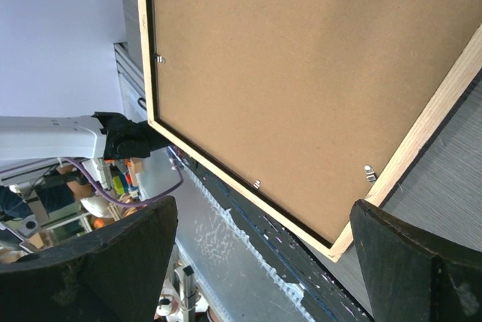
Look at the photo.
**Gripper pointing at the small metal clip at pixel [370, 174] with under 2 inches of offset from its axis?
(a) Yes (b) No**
b

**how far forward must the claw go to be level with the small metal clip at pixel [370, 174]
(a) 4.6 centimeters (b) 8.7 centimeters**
b

